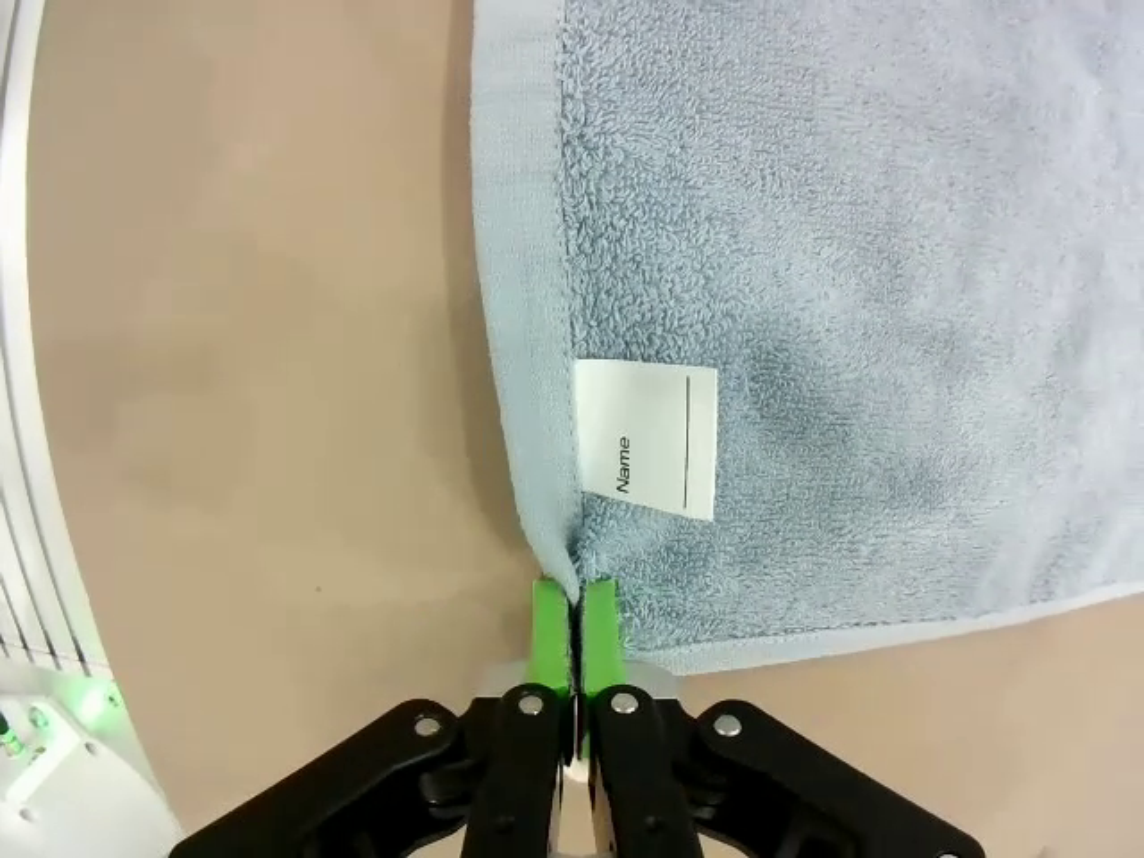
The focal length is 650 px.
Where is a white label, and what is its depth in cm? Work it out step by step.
Position in the image: (647, 438)
Edges: (641, 504), (647, 363)
Apparent span = √((647 - 641)² + (504 - 363)²) = 141 px
Physical span ≈ 3.2 cm
Depth = focal length · physical span / apparent span = 650 · 3.2 / 141 = 14.8 cm
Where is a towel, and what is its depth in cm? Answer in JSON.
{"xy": [858, 269], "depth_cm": 13.6}
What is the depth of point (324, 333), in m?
0.137
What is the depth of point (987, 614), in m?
0.168
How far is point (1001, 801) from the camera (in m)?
0.202
